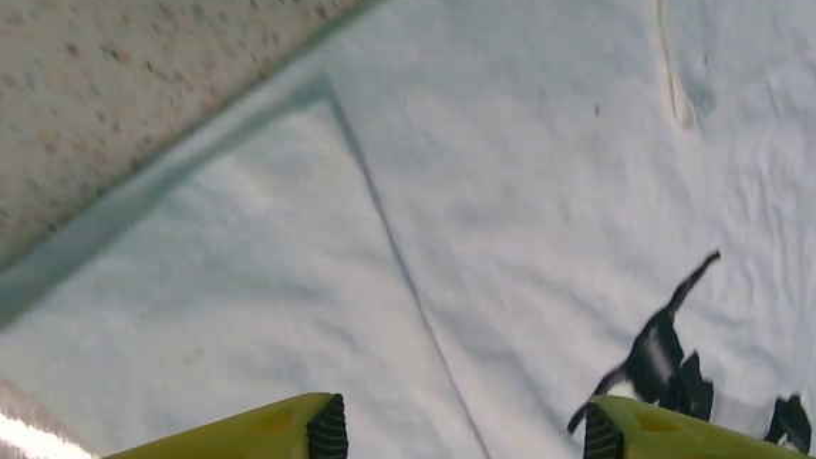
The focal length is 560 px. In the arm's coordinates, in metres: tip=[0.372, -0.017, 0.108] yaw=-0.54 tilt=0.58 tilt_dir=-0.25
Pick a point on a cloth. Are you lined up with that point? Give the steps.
Cloth: at (437, 223)
Where the gripper would land: (296, 247)
Offset right in the image ≈ 0.050 m
Offset up in the image ≈ -0.002 m
Image right, in the arm's axes = (cos(yaw), sin(yaw)) = (cos(-0.54), sin(-0.54)) = (0.858, -0.514)
Image up, in the arm's axes = (-sin(yaw), cos(yaw)) = (0.514, 0.858)
Move = offset right * image right + offset up * image up = 0.050 * (0.858, -0.514) + (-0.002) * (0.514, 0.858) = (0.042, -0.027) m
Goal = tip + move = (0.372, -0.017) + (0.042, -0.027) = (0.414, -0.044) m
Length of the move = sqrt(0.042^2 + (-0.027)^2) = 0.050 m
Lined up (within 0.02 m)? 0.050 >= 0.02, so no
